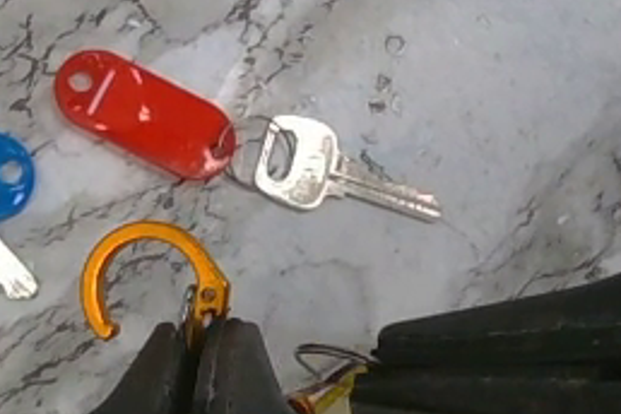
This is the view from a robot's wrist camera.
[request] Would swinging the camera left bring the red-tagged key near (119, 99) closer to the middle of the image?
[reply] yes
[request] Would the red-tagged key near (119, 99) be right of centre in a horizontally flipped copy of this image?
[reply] yes
